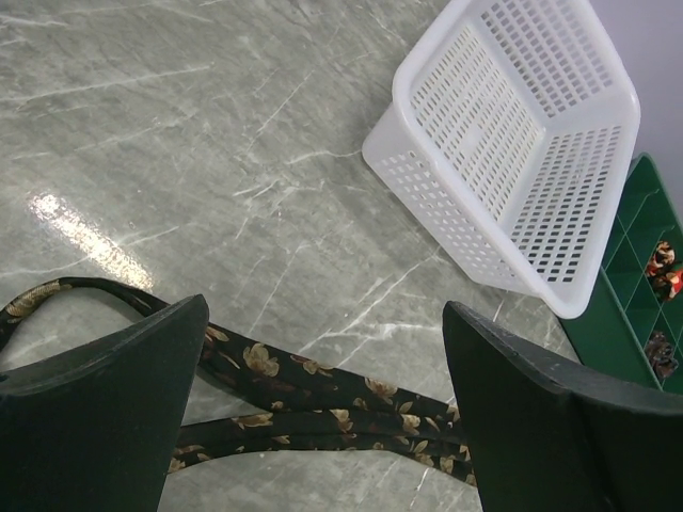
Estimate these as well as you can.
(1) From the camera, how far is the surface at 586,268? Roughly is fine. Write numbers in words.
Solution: Thirty-eight centimetres.
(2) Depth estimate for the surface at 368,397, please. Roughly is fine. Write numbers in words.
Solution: Thirty-five centimetres.
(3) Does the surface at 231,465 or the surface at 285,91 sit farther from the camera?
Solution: The surface at 285,91.
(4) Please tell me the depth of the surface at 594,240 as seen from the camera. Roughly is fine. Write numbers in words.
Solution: Forty centimetres.
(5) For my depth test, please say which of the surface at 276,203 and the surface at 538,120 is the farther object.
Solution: The surface at 538,120.
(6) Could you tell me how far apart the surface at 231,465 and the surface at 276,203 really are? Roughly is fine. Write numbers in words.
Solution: Twenty centimetres.
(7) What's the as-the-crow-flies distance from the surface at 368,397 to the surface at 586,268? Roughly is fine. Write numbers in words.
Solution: Twenty-three centimetres.
